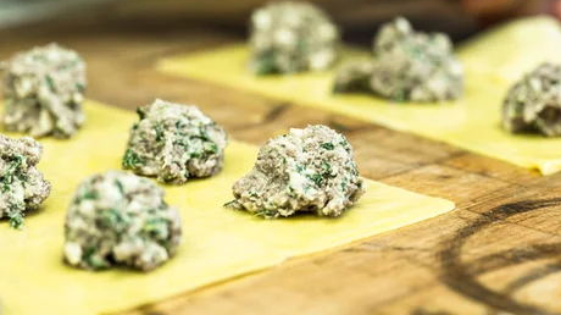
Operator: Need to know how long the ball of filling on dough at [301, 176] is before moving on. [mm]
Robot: 40
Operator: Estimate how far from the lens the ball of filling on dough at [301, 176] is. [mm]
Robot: 495
